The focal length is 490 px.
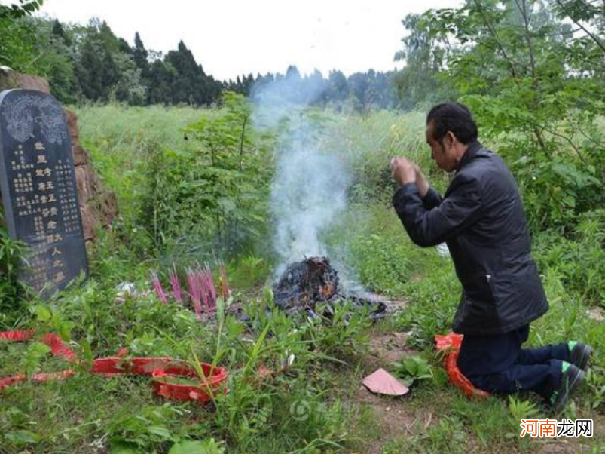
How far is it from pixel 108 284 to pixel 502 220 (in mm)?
3275

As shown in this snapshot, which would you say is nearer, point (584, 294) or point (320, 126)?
point (584, 294)

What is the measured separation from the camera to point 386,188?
359 inches

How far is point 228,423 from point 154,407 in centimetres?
38

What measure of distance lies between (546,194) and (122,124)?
10.6 meters

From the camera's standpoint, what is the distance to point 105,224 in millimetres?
5925

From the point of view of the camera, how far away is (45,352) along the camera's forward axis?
2.81m

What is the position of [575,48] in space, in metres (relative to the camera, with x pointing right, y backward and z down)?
(3.44, -6.17, -2.24)

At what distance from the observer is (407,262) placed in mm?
5832

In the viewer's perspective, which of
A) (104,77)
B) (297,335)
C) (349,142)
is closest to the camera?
(297,335)

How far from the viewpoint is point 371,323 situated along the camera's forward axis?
4054 mm

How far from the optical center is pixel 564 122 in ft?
21.6

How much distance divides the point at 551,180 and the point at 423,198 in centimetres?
367

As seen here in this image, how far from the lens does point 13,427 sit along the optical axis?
7.53 ft

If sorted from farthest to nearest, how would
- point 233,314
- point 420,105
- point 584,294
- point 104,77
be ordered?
point 104,77, point 420,105, point 584,294, point 233,314

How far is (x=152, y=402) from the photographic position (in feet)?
8.71

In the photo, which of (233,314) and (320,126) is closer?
(233,314)

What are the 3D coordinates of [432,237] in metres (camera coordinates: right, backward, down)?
(0.71, -2.68, 0.06)

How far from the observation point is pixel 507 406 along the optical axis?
9.58 ft

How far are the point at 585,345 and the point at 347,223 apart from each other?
442 centimetres

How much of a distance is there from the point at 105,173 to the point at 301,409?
596cm

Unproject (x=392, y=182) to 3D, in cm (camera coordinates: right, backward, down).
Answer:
(170, -916, -84)

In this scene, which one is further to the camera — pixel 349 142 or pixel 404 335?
pixel 349 142
